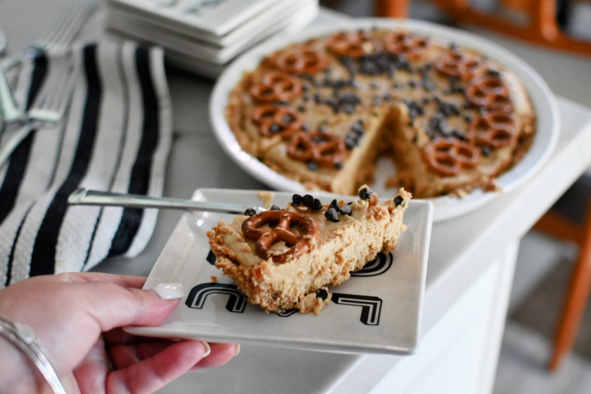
1. If I'm looking through this camera, how far away is the metal utensil at x=151, y=202? Answer in a sentence.
It's roughly 52.5 cm from the lens.
2. Decide: the pretzel at x=280, y=233 or the peanut butter pie at x=382, y=113, larger in actual size. Answer in a sentence.
The peanut butter pie wins.
3. Give me the longest visible dimension of the square white plate at x=339, y=323. Answer in a sentence.
It's 14.1 cm long.
4. How long is the serving platter at x=385, y=171 in actual size? Tell me briefly.
Approximately 26.3 cm.
5. What distance separates the square white plate at x=339, y=323 from the camera? Tell me briefly.
About 44.1 cm from the camera.
